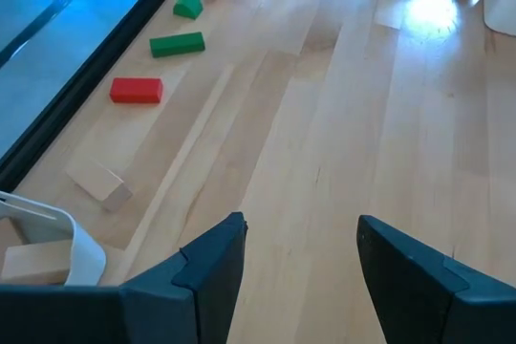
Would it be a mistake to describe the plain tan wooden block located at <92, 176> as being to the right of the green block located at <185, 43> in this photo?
yes
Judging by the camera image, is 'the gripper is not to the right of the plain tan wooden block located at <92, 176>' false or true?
false
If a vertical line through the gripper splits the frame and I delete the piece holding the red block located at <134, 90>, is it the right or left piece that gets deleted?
left
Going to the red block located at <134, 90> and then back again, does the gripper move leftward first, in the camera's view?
yes
